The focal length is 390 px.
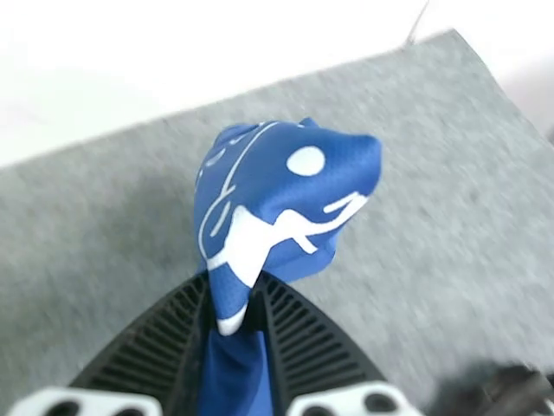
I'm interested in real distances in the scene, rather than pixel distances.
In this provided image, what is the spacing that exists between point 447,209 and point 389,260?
83 mm

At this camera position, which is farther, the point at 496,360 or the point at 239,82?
the point at 239,82

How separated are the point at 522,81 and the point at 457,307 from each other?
51.7cm

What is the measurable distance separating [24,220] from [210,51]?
0.247 metres

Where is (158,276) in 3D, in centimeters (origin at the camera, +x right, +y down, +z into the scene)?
(-11.3, 6.2, 35.7)

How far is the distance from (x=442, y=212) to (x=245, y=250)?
0.320 metres

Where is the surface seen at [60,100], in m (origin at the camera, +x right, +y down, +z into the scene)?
(-0.203, -0.097, 0.356)

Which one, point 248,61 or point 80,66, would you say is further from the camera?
point 248,61

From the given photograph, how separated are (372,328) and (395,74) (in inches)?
12.04

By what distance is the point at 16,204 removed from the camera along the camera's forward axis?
39.3 centimetres

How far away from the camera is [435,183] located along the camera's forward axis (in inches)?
15.86

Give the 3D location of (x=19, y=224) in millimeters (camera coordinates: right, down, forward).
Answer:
(-258, 16, 383)

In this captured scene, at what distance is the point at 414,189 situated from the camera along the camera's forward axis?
0.400 m

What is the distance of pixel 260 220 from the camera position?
115mm

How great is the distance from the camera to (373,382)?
0.082 metres

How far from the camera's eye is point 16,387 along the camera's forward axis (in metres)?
0.313

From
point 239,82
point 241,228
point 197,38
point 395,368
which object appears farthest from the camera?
point 239,82

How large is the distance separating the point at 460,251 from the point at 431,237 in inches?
1.13

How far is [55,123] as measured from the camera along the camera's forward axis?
374 mm

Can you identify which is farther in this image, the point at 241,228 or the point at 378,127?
the point at 378,127

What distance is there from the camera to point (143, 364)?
0.087 metres

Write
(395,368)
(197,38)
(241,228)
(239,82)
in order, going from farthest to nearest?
(239,82), (197,38), (395,368), (241,228)

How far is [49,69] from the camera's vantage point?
329mm
